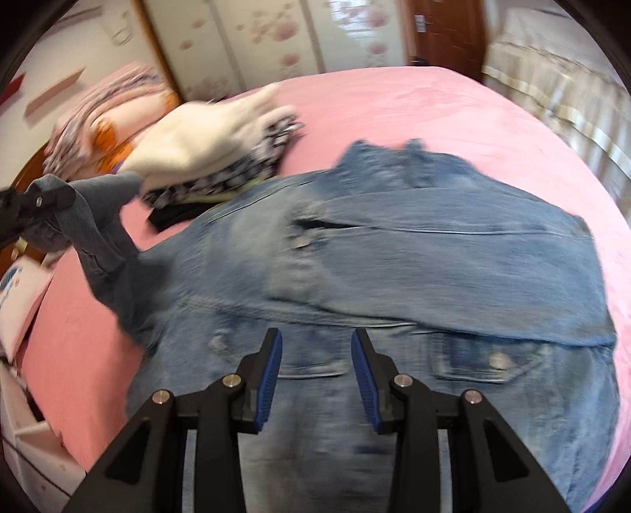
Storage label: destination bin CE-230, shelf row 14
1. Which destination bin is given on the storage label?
CE-230
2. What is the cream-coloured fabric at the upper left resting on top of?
It is on top of a black-and-white patterned cloth.
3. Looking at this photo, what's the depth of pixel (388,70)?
0.864 meters
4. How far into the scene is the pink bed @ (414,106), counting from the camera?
0.481 meters
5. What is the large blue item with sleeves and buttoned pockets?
A denim jacket or shirt
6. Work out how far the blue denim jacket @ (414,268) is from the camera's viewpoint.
0.225 meters
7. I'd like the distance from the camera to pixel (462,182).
0.263 meters
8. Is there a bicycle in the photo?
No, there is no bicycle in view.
